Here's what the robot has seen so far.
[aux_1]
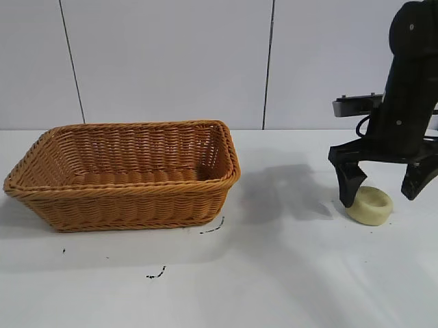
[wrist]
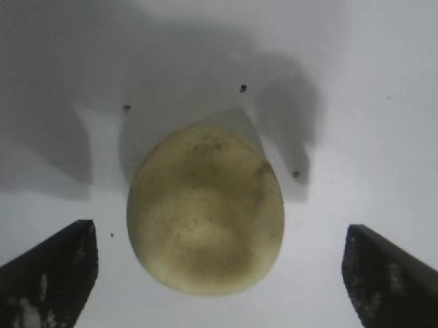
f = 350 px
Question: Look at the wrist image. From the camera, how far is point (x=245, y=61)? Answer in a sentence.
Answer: The depth of point (x=245, y=61) is 12.2 centimeters.

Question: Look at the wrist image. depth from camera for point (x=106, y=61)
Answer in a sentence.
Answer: From the lens, point (x=106, y=61) is about 12.0 centimeters away.

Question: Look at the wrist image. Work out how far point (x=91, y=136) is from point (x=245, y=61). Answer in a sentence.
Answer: In the real scene, point (x=91, y=136) and point (x=245, y=61) are separated by 6.1 centimeters, point to point.

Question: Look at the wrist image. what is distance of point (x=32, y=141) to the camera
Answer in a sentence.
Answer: The depth at point (x=32, y=141) is 12.6 centimeters.

